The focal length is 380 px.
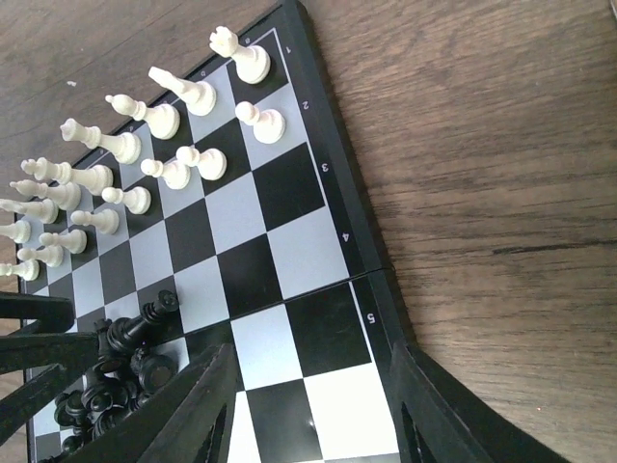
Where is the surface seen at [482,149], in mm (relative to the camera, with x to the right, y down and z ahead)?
(68, -32, 145)

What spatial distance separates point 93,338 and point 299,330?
3.60 inches

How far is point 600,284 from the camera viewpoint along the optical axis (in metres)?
0.12

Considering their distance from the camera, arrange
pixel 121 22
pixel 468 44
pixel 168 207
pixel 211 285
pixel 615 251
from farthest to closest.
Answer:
pixel 121 22
pixel 168 207
pixel 211 285
pixel 468 44
pixel 615 251

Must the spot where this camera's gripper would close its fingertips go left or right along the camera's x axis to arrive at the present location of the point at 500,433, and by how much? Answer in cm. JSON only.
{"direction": "right", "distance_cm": 2.7}

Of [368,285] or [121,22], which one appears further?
[121,22]

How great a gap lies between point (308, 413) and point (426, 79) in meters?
0.15

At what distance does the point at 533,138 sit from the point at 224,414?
0.14 metres

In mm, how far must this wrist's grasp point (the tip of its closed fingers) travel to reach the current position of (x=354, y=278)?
58

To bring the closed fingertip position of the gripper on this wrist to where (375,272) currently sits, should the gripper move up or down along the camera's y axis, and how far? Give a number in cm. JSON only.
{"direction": "up", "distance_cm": 1.9}

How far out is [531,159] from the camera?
0.446 feet

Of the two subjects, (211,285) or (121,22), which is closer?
(211,285)

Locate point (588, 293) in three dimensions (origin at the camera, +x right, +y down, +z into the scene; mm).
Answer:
(93, 21, 123)

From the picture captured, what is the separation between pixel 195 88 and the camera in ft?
0.61

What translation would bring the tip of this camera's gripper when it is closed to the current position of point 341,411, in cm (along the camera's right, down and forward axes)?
(1.2, 3.5, 5.0)

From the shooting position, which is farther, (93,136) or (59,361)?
(93,136)

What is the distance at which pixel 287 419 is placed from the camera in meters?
0.16

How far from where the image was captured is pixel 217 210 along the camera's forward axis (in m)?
0.19

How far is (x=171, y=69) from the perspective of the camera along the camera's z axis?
0.25 m

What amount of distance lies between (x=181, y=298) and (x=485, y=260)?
0.14m

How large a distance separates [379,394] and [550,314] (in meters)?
0.07

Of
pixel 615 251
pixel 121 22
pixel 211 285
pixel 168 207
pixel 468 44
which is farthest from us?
pixel 121 22

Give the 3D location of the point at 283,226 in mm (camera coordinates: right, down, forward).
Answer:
(-10, -2, 168)

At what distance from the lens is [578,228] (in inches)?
4.98

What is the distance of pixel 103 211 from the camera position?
8.84 inches

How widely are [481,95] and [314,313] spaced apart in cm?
10.9

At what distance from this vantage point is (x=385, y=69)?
0.554 feet
